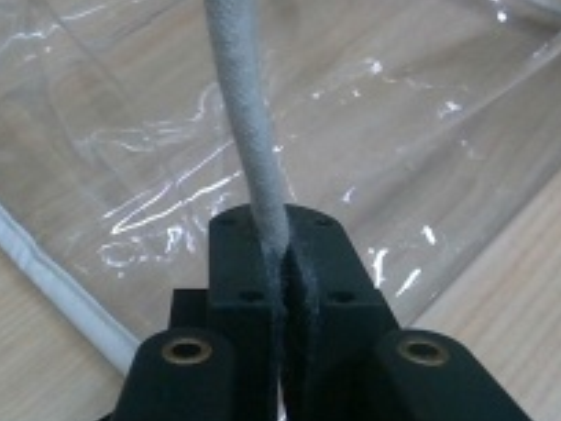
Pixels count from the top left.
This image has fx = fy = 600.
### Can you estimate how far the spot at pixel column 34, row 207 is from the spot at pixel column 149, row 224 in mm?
48mm

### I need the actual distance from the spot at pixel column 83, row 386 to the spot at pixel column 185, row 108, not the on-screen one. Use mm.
125mm

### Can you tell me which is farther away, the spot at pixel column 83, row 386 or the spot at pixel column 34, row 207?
The spot at pixel column 34, row 207

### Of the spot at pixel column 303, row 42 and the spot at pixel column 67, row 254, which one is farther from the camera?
The spot at pixel column 303, row 42

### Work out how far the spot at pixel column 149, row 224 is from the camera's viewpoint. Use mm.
217mm

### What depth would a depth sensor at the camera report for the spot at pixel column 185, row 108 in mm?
253mm

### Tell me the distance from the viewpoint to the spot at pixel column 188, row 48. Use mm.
282mm

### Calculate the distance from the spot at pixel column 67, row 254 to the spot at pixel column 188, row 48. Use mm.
122mm

